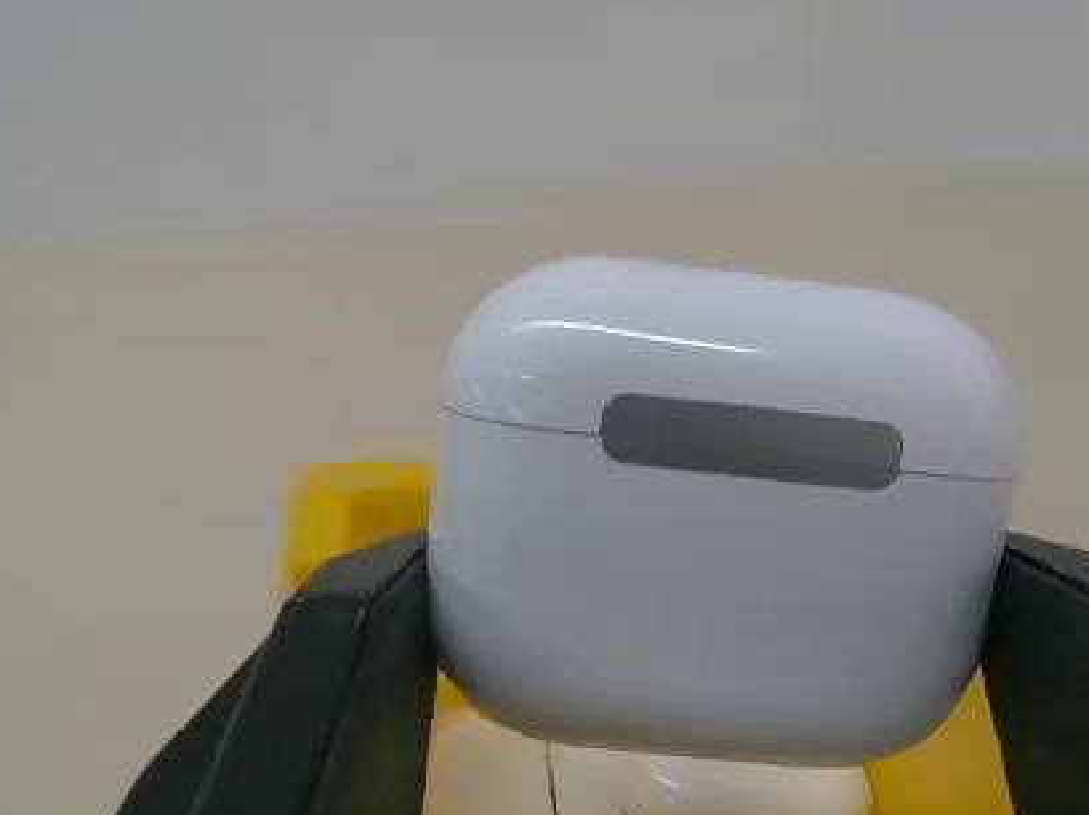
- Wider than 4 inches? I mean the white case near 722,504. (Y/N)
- N.
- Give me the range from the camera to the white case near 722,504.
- About 3.3 inches.
